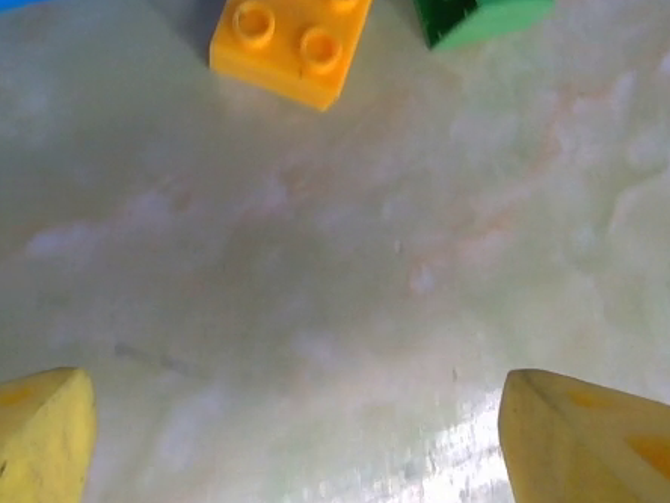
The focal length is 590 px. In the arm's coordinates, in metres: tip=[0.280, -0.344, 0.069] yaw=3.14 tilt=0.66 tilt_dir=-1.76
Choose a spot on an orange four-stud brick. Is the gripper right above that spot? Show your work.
Orange four-stud brick: at (291, 21)
Spot straight below the gripper: (266, 325)
Offset right in the image ≈ 0.002 m
Offset up in the image ≈ 0.070 m
Image right, in the arm's axes = (cos(yaw), sin(yaw)) = (cos(3.14), sin(3.14)) = (-1.000, 0.002)
Image up, in the arm's axes = (-sin(yaw), cos(yaw)) = (-0.002, -1.000)
Move = offset right × image right + offset up × image up = 0.002 × (-1.000, 0.002) + 0.070 × (-0.002, -1.000) = (-0.002, -0.070) m
Goal = tip + move = (0.280, -0.344) + (-0.002, -0.070) = (0.278, -0.414) m
Distance to move = √((-0.002)² + (-0.070)²) = 0.070 m
Lined up (within 0.02 m)? 0.070 ≥ 0.02, so no
